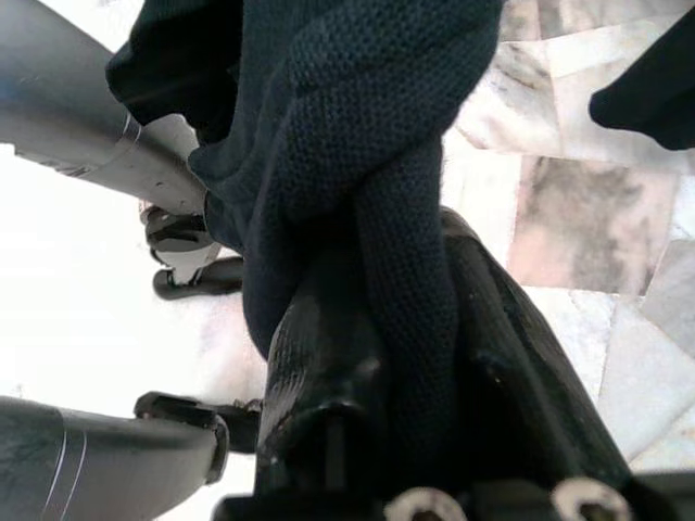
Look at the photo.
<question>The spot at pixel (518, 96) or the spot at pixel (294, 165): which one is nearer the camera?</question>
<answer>The spot at pixel (294, 165).</answer>
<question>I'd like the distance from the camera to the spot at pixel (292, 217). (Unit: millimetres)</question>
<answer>Roughly 67 mm.</answer>
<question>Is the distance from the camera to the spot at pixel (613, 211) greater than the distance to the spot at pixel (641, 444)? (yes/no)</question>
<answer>Yes.</answer>
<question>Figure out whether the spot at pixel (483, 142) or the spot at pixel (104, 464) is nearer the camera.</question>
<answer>The spot at pixel (104, 464).</answer>
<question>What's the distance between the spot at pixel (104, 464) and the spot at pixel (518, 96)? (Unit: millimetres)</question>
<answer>Roughly 1022 mm.</answer>
